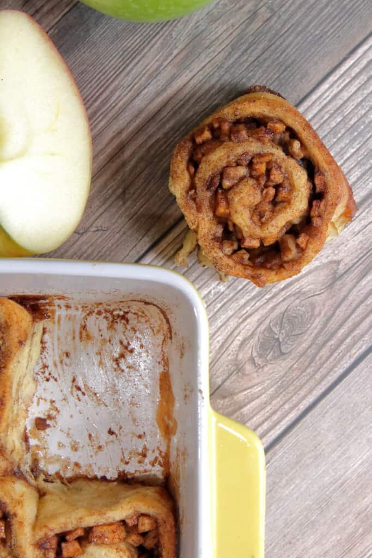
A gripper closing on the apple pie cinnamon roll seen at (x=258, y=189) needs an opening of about 3 inches.
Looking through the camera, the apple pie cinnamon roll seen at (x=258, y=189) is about 13 inches away.
